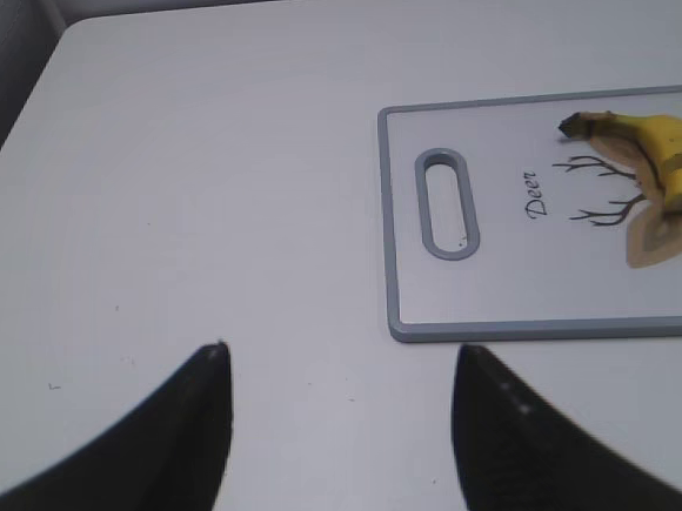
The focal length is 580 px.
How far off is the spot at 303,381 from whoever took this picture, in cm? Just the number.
36.3
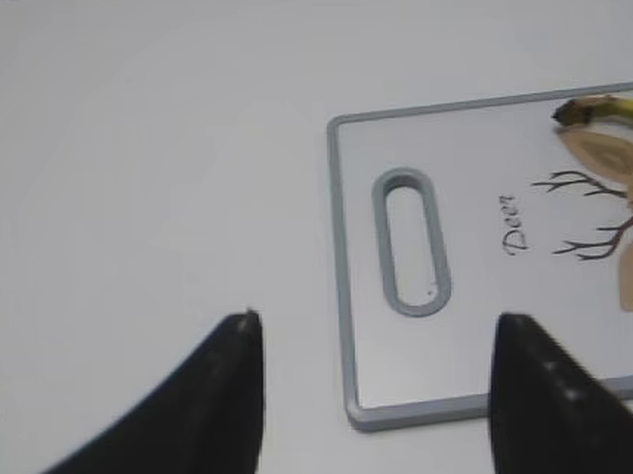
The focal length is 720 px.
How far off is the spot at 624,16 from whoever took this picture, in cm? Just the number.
55.4
